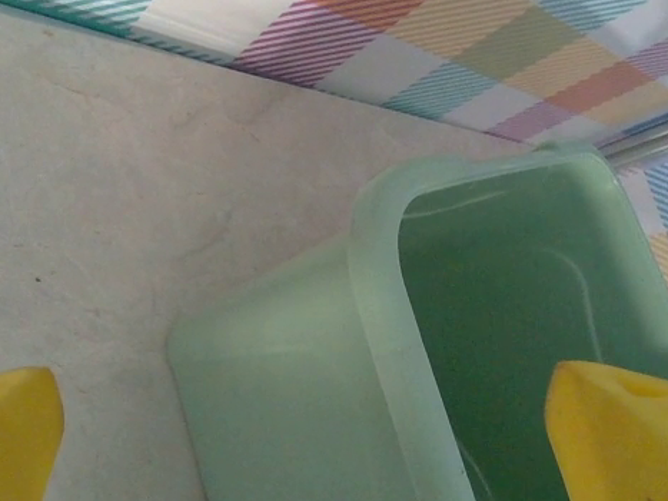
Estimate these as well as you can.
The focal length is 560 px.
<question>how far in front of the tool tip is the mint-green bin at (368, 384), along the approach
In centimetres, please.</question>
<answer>7.5 centimetres</answer>
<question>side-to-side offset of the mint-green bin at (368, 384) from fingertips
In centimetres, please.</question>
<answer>right 2.4 centimetres</answer>
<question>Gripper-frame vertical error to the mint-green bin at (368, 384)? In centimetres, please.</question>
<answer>down 7.5 centimetres</answer>
